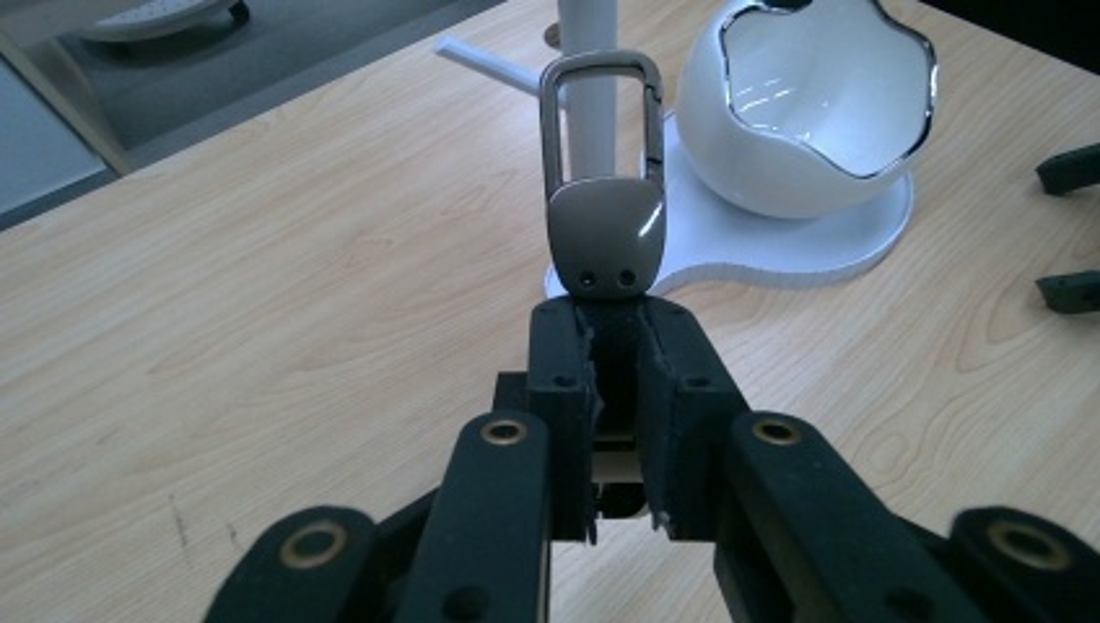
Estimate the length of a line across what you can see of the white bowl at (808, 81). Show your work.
Physical size ≈ 13.2 cm
Edge pixels: (678, 109), (932, 109)
Size in pixels = 932 - 678 = 254 px
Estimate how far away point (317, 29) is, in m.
1.611
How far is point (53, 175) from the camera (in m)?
1.214
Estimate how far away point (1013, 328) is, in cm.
30.2
